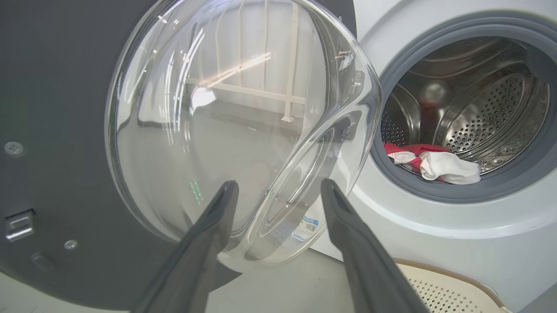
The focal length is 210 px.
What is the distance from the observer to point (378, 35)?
0.34m

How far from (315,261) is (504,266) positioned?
16.91 inches

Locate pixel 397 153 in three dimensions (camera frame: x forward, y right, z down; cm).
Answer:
(48.9, 27.3, -3.4)

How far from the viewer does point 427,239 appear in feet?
1.59

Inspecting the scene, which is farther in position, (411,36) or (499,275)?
(499,275)

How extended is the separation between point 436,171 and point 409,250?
20.2 cm

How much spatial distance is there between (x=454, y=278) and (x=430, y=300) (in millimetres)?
92

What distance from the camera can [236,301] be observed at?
1.700 ft

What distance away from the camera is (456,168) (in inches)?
17.72

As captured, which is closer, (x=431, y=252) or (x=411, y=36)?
(x=411, y=36)

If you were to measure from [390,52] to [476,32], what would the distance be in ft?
0.39

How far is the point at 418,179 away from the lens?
18.64 inches

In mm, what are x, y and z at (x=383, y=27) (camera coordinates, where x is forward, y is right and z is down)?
(332, 166, -227)

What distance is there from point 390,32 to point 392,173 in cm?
27.9

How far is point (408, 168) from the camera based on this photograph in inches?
19.28

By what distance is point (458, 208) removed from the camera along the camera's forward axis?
43.9 cm

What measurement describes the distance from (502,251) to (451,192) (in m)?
0.16

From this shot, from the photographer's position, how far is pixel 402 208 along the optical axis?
1.619 ft

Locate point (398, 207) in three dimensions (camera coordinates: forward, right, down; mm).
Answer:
(496, 280, 92)

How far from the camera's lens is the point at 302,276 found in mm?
584
